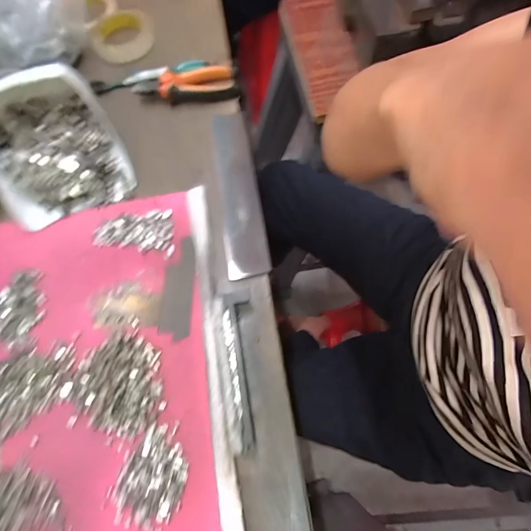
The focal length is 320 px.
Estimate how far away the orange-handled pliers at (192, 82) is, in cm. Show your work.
Edge pixels: (132, 92), (236, 80)
Actual span parallel to the image plane ≈ 15.7 cm
Span in pixels = √((236 − 132)² + (92 − 80)²) = 105 px
Depth = focal length × actual span / span in pixels = 320 × 15.7 / 105 = 47.8 cm
